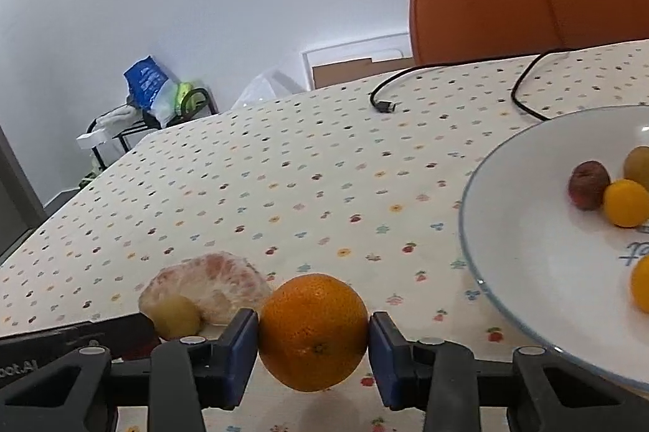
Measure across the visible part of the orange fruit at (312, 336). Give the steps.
True size ~ 3.5 cm
Endpoints: (311, 391), (314, 274)
Size in the image = sqrt((314 - 311)**2 + (391 - 274)**2) = 117 px
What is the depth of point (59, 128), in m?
2.310
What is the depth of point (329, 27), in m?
1.679
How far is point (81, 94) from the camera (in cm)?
214.2
